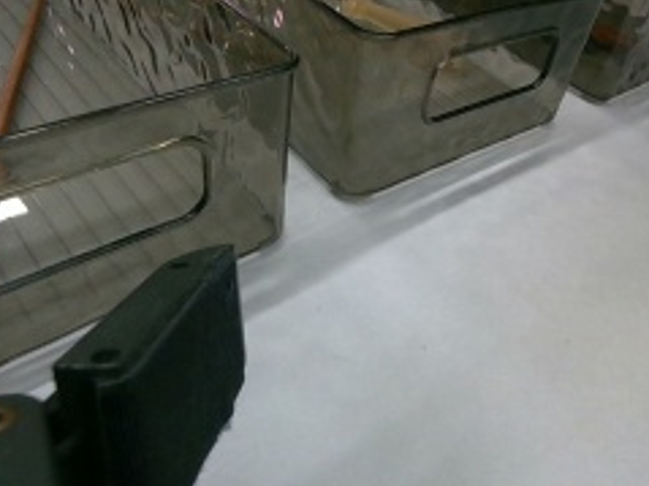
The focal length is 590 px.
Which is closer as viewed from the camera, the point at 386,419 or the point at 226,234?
the point at 386,419

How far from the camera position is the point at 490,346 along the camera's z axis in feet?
0.67

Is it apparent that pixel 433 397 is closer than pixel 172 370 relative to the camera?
No

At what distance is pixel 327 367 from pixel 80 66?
209mm

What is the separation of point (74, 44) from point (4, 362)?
0.20 meters

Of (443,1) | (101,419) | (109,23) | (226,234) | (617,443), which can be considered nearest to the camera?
(101,419)

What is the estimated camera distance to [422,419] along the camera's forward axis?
183 millimetres

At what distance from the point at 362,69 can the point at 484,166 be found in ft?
0.34

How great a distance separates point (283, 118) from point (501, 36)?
0.11 m

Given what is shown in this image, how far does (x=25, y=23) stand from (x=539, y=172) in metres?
0.27

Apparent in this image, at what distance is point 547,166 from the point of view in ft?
0.94

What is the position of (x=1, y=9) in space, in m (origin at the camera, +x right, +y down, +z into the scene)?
(-0.172, -0.126, 0.344)

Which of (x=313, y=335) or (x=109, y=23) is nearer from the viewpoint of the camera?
(x=313, y=335)

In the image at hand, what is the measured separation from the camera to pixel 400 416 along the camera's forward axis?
0.18 metres

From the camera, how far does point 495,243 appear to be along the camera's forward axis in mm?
245

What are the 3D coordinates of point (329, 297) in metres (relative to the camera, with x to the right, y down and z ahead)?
(0.003, 0.020, 0.217)

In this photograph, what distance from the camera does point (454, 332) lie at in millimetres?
209

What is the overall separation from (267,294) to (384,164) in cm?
7.5

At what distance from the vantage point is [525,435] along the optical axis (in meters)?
0.18

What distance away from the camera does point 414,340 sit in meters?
0.20

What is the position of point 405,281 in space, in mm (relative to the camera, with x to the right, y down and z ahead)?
(32, 15, 225)

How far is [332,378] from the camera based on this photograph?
192 mm

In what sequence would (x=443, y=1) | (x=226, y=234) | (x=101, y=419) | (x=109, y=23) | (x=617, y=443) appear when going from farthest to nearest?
1. (x=443, y=1)
2. (x=109, y=23)
3. (x=226, y=234)
4. (x=617, y=443)
5. (x=101, y=419)
